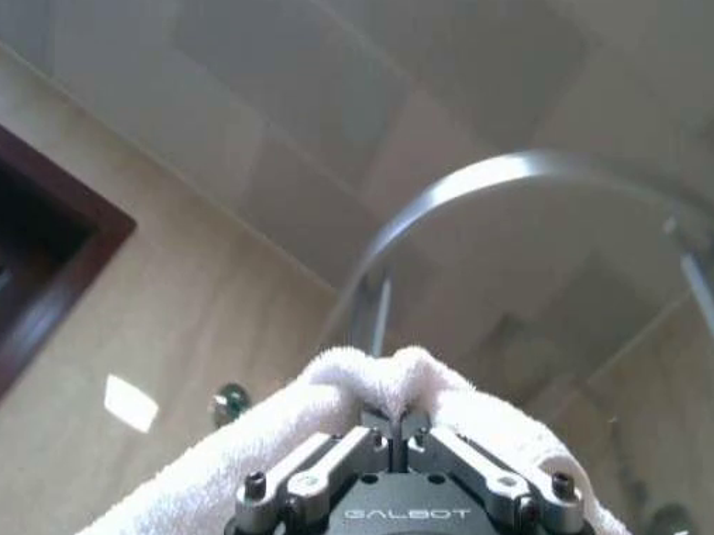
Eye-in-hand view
The camera is separated from the spot at pixel (133,11) by 110.7cm.
Given the spot at pixel (120,299) and the spot at pixel (347,176), the farther one from the lens is the spot at pixel (347,176).
The picture puts the spot at pixel (183,314) at a depth of 109.6cm.
